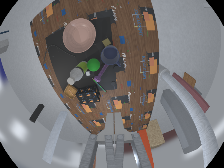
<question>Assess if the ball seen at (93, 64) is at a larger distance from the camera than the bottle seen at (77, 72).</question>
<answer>Yes.</answer>
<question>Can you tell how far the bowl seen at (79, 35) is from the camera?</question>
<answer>Approx. 321 mm.</answer>
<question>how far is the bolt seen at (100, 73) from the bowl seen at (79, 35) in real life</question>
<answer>Approx. 238 mm.</answer>
